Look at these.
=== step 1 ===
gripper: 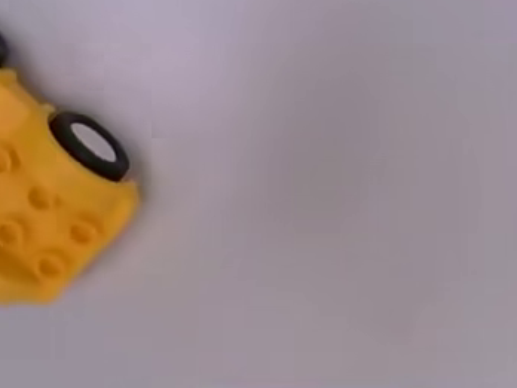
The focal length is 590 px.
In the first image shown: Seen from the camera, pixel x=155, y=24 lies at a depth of 185 mm.
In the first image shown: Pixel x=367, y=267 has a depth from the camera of 203 mm.
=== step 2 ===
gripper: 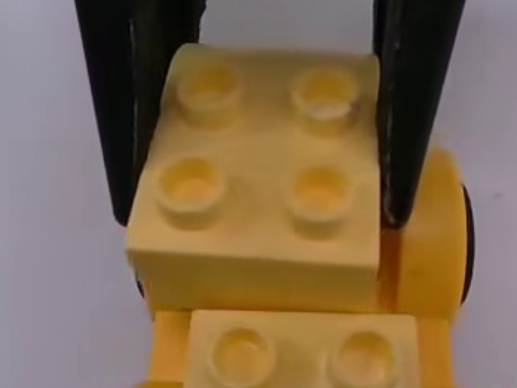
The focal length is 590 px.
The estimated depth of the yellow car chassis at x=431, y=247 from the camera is 96 mm.
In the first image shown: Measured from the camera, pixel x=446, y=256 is 200 mm away.
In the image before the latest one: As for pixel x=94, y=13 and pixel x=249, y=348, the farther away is pixel x=249, y=348.
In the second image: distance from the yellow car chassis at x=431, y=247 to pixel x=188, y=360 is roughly 44 mm
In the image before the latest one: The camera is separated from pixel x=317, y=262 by 204 mm.
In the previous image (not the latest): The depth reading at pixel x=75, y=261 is 187 mm.
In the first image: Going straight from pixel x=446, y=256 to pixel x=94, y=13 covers 141 mm.
